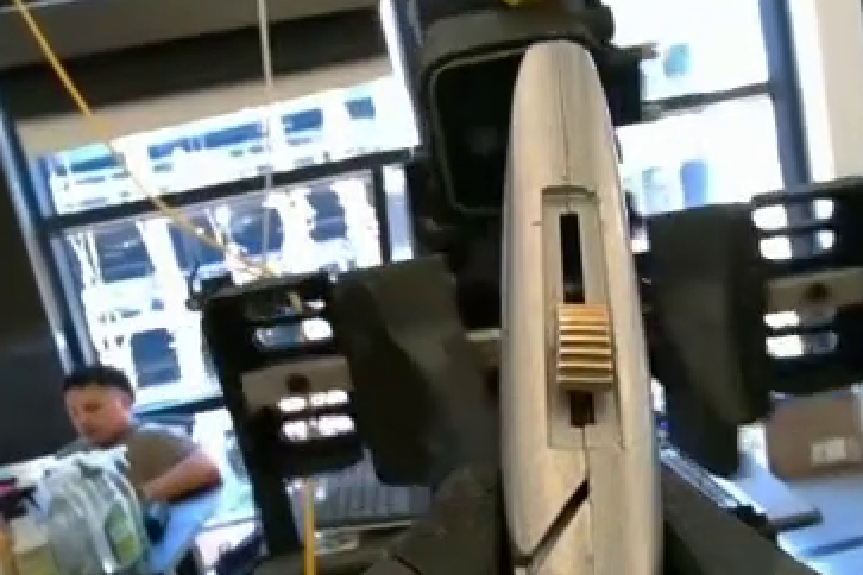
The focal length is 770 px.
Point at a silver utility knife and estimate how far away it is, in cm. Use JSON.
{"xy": [578, 424], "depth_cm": 9.0}
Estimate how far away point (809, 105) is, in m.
3.050
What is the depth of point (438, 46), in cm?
20.4
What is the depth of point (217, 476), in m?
2.499
